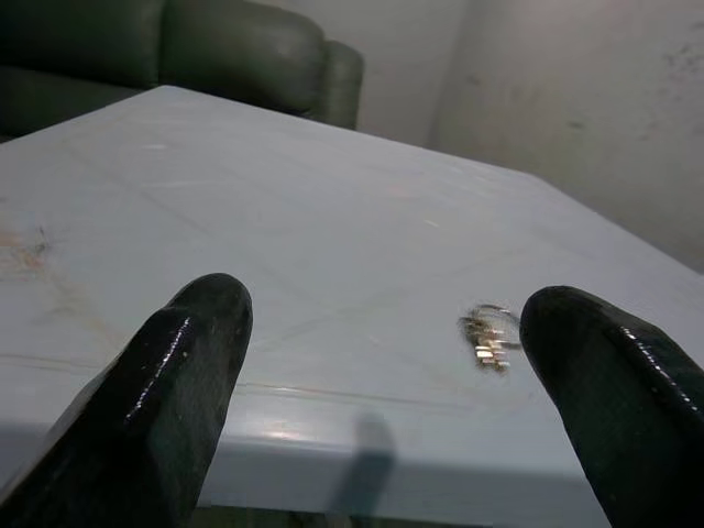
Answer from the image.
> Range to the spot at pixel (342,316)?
About 0.273 meters
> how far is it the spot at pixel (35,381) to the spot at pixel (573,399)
About 0.197 meters
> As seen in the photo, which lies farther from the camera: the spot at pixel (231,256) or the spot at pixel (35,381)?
The spot at pixel (231,256)
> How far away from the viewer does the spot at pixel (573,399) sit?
About 0.084 meters
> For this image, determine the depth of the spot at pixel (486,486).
About 0.191 meters
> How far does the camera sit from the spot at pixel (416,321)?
About 0.286 meters
